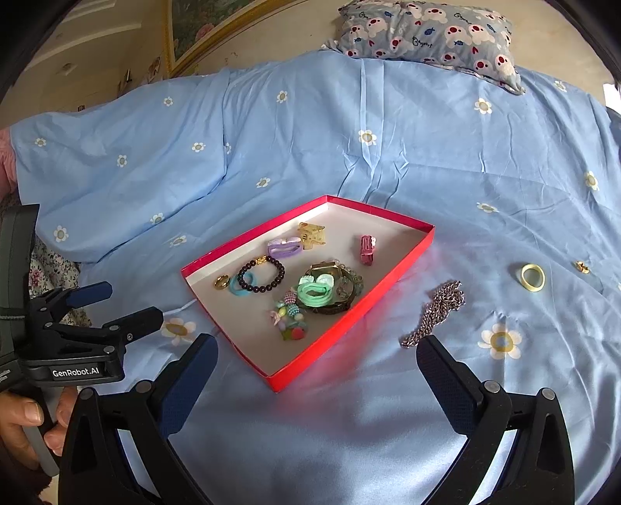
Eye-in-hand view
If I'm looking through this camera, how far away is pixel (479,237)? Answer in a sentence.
By my estimate, pixel (479,237) is 11.0 inches from the camera.
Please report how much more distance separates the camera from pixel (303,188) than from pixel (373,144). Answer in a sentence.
Measured from the camera, pixel (303,188) sits behind pixel (373,144) by 3.1 inches.
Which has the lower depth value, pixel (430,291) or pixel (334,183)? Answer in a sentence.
For pixel (430,291) versus pixel (334,183), closer to the camera is pixel (430,291).
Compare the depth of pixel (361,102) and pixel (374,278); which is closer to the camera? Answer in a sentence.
Depth-wise, of pixel (361,102) and pixel (374,278), the nearer is pixel (374,278).
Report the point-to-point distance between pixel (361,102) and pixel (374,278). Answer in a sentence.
The estimated distance from pixel (374,278) to pixel (361,102) is 19.8 inches.
